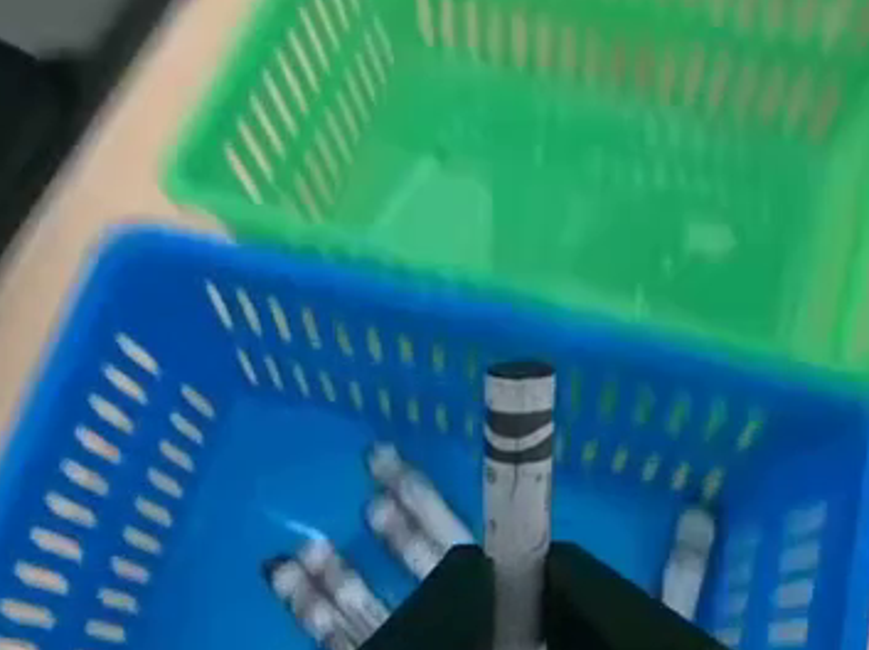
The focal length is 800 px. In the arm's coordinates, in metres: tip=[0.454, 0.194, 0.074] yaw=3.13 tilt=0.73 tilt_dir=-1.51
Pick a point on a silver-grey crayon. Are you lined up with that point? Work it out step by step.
Silver-grey crayon: pixel (520, 382)
Spot straight below the gripper: (526, 573)
Offset right in the picture ≈ 0.000 m
Offset up in the picture ≈ 0.019 m
Picture right, in the arm's axes = (cos(yaw), sin(yaw)) = (cos(3.13), sin(3.13)) = (-1.000, 0.012)
Picture up, in the arm's axes = (-sin(yaw), cos(yaw)) = (-0.012, -1.000)
Move = offset right * picture right + offset up * picture up = 0.000 * (-1.000, 0.012) + 0.019 * (-0.012, -1.000) = (0.000, -0.019) m
Target = tip + move = (0.454, 0.194) + (0.000, -0.019) = (0.454, 0.175) m
Distance to move = sqrt(0.000^2 + (-0.019)^2) = 0.019 m
Lined up (within 0.02 m)? 0.019 < 0.02, so yes
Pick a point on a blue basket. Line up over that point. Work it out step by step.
Blue basket: pixel (242, 360)
Spot straight below the gripper: (526, 573)
Offset right in the picture ≈ -0.064 m
Offset up in the picture ≈ 0.063 m
Picture right, in the arm's axes = (cos(yaw), sin(yaw)) = (cos(3.13), sin(3.13)) = (-1.000, 0.012)
Picture up, in the arm's axes = (-sin(yaw), cos(yaw)) = (-0.012, -1.000)
Move = offset right * picture right + offset up * picture up = -0.064 * (-1.000, 0.012) + 0.063 * (-0.012, -1.000) = (0.063, -0.064) m
Target = tip + move = (0.454, 0.194) + (0.063, -0.064) = (0.517, 0.130) m
Distance to move = sqrt(0.063^2 + (-0.064)^2) = 0.090 m
Lined up before the move (within 0.02 m)? 0.090 >= 0.02, so no
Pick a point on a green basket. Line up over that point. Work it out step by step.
Green basket: pixel (668, 158)
Spot straight below the gripper: (526, 573)
Offset right in the picture ≈ 0.045 m
Offset up in the picture ≈ 0.130 m
Picture right, in the arm's axes = (cos(yaw), sin(yaw)) = (cos(3.13), sin(3.13)) = (-1.000, 0.012)
Picture up, in the arm's axes = (-sin(yaw), cos(yaw)) = (-0.012, -1.000)
Move = offset right * picture right + offset up * picture up = 0.045 * (-1.000, 0.012) + 0.130 * (-0.012, -1.000) = (-0.047, -0.129) m
Target = tip + move = (0.454, 0.194) + (-0.047, -0.129) = (0.407, 0.065) m
Distance to move = sqrt((-0.047)^2 + (-0.129)^2) = 0.137 m
Lined up before the move (within 0.02 m)? 0.137 >= 0.02, so no
